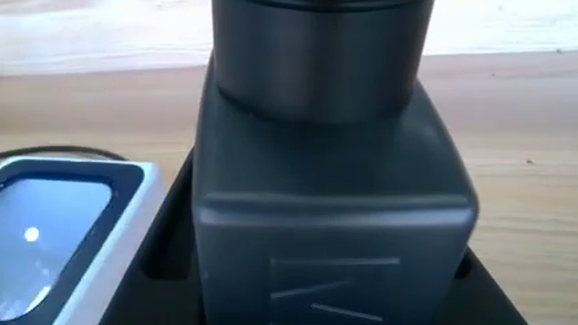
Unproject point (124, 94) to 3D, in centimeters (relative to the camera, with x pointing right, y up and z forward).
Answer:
(-17.4, 7.2, 45.2)

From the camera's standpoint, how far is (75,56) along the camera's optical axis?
20.41 inches

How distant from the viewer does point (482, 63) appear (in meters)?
0.404

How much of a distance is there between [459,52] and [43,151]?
396mm

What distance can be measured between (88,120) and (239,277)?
40.5 cm

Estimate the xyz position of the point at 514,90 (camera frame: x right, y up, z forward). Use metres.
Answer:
(0.177, 0.057, 0.357)

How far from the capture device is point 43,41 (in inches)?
20.21

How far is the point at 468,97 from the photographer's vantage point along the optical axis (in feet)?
1.175

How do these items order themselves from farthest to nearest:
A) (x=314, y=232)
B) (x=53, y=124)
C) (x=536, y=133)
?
(x=53, y=124), (x=536, y=133), (x=314, y=232)

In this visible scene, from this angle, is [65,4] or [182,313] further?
[65,4]

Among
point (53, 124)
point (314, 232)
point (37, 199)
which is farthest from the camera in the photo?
point (53, 124)

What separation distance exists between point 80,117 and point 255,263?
420 mm

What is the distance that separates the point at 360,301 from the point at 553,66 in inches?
15.35

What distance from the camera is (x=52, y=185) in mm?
199

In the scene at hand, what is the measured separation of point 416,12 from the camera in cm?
6.4

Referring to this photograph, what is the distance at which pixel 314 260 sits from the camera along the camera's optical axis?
6.1cm

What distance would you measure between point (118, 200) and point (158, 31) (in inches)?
13.64

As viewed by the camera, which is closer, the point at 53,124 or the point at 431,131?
the point at 431,131

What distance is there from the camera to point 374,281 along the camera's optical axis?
0.064 m

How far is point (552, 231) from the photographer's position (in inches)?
9.22

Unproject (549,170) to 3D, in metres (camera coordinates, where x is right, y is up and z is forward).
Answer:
(0.156, -0.005, 0.274)
